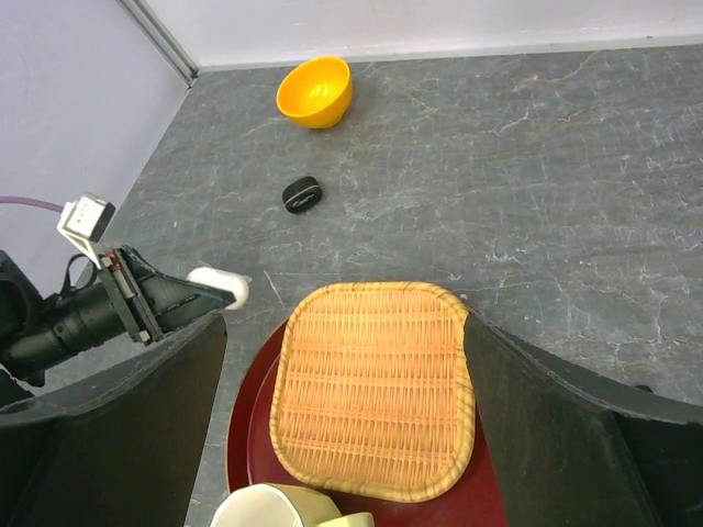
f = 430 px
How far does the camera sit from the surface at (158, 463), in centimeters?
9.6

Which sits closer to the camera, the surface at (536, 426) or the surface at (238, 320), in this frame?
surface at (536, 426)

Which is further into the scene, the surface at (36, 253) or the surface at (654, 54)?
surface at (36, 253)

